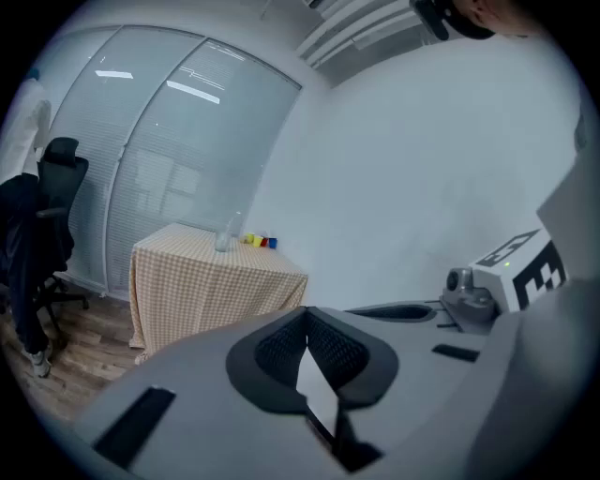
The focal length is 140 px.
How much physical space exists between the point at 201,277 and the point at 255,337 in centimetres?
57.7

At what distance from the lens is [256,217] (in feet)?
3.79

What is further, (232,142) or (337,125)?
(232,142)

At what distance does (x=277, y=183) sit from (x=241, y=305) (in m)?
0.98

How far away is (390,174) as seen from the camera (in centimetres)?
47.9

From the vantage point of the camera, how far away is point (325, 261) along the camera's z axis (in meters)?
0.71

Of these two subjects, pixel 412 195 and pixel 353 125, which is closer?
pixel 412 195

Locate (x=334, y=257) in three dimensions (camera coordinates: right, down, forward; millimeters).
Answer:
(159, 90, 670)

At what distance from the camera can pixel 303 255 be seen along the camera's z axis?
85.5 centimetres

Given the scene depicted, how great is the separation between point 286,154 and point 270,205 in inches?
18.96

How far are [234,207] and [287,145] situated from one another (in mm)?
733

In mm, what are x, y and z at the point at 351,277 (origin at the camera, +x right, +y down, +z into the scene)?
(215, 166, 582)

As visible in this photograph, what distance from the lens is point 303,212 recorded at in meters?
0.91

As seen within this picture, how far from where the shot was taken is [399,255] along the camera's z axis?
43.7 centimetres

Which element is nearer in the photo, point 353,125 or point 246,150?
point 353,125

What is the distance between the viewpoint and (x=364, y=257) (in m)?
0.55

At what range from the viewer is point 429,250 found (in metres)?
0.36

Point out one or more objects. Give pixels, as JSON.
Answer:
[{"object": "black office chair", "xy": [57, 178]}]
